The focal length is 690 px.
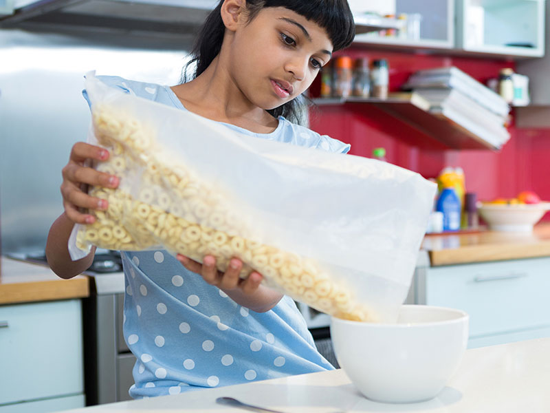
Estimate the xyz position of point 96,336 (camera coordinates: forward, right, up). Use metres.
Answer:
(1.53, -0.39, -0.29)

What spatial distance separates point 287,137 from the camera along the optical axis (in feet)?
3.83

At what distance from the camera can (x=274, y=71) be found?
3.29 feet

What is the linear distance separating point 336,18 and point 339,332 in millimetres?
517

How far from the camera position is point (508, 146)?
3029 mm

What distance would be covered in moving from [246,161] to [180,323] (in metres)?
0.44

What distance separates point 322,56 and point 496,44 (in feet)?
6.81

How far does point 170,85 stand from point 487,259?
1.10m

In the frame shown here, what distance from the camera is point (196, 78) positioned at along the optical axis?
118 cm

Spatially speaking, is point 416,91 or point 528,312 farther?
point 416,91

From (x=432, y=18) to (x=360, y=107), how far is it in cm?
41

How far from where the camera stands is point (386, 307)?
2.16ft

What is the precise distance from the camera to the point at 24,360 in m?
1.47

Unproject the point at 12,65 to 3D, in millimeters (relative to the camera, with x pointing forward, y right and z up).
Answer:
(1973, -748, 403)

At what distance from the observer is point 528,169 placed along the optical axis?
10.1 ft

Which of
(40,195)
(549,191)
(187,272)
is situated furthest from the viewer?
(549,191)

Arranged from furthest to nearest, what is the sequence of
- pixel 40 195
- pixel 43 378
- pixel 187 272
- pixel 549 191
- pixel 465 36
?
pixel 549 191
pixel 465 36
pixel 40 195
pixel 43 378
pixel 187 272

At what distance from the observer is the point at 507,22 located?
112 inches

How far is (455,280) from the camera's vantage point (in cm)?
203

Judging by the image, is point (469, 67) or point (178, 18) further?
point (469, 67)

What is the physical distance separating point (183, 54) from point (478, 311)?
121 cm

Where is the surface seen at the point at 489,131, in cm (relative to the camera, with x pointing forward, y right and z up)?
(263, 81, 29)
